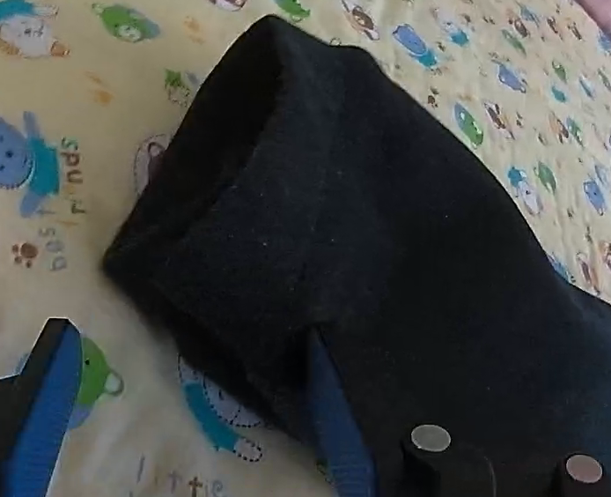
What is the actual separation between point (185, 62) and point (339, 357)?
0.503 feet

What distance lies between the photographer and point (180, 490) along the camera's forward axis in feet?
0.459

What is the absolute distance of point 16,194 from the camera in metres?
0.143

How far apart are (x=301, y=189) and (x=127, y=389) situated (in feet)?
0.247

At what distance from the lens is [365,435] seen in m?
0.086

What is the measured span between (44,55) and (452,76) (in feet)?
0.889

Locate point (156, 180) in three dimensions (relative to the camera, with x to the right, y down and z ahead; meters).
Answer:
(-0.044, -0.020, 0.157)

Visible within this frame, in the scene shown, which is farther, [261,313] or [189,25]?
[189,25]

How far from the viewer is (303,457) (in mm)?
166

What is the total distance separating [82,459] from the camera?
12.7 cm

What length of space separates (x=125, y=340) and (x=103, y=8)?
13.8 cm

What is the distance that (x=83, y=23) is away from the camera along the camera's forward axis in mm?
186

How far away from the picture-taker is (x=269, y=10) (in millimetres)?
265

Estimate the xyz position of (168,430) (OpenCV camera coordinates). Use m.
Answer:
(-0.037, 0.052, 0.145)

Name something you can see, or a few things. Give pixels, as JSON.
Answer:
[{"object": "pants", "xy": [362, 235]}]

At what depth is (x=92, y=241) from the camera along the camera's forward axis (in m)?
0.153

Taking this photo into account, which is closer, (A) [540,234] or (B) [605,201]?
(A) [540,234]

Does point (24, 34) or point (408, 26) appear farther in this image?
point (408, 26)
